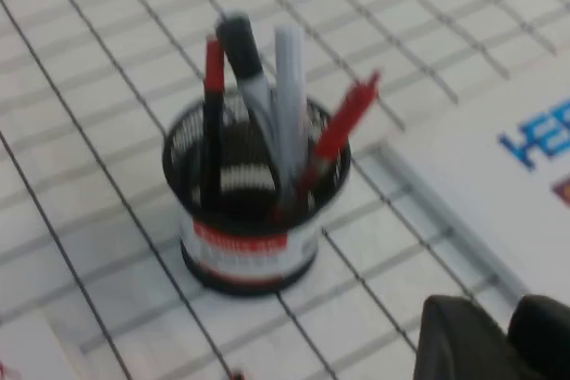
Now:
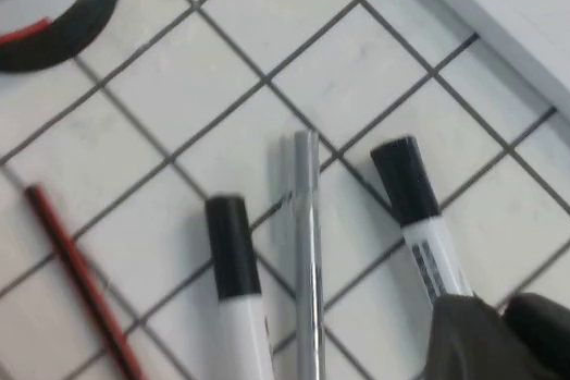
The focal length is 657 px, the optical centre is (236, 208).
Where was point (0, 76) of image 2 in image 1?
[228, 299]
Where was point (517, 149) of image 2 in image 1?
out of view
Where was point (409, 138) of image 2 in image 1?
out of view
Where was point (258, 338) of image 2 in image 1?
out of view
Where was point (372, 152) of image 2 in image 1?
out of view
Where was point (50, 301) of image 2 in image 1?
out of view
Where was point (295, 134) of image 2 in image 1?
hidden
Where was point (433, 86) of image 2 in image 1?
hidden
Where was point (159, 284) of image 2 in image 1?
out of view
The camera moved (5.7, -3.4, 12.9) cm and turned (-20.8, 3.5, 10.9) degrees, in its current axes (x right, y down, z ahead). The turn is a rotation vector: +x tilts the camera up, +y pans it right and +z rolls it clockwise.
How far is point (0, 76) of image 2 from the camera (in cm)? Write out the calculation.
Match in image 1: (228, 299)
Lens distortion: small
Corrected for the turn = (228, 299) rotated by (20.8, -3.5, -10.9) degrees = (182, 63)
Shift in x = 182 − 0 = 182 px
Pixels from centre = 182 − 236 = -54 px
Depth = (focal length × move right − pixels from centre × move ahead) ÷ shift = (657 × 5.7 − (-54) × 12.9) ÷ 182 = (3744.9 − (-696.6)) ÷ 182 = 4441.5 ÷ 182 = 24.4 cm
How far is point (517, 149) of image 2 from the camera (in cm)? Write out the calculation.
Match in image 1: out of view, so can't triangulate
Depth ≈ 24.3 cm
